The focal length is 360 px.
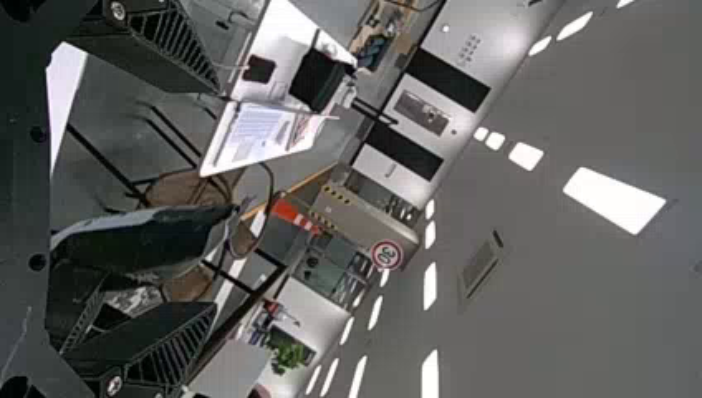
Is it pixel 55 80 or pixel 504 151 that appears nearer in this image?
pixel 55 80

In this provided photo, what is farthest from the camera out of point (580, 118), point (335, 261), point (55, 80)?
point (335, 261)

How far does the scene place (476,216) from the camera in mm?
5319

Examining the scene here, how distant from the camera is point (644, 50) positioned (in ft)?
11.115

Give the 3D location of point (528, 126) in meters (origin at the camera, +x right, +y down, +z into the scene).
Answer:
(2.664, -1.058, 5.365)

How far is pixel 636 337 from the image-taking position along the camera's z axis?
5.969ft

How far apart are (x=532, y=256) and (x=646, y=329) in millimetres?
1442

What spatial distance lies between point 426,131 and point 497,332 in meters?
6.447

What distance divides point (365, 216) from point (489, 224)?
3.523m

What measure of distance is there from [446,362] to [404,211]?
5.867 m

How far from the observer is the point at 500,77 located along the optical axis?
8.383m

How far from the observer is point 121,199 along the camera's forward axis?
6.767ft

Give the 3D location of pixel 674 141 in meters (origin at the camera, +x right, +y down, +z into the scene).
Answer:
(2.130, -0.366, 2.343)

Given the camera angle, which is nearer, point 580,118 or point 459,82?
point 580,118

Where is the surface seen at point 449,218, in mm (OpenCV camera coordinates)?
(1827, 390, 6709)

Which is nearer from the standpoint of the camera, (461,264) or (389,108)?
(461,264)

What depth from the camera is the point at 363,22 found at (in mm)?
4064

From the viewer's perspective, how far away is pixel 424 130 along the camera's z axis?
8.839 m

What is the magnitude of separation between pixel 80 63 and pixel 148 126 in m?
1.540

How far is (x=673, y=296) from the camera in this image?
1.765 m

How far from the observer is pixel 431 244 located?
22.725ft

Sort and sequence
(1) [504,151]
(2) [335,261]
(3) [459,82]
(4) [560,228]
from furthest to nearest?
(2) [335,261] → (3) [459,82] → (1) [504,151] → (4) [560,228]

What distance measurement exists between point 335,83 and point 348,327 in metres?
9.571
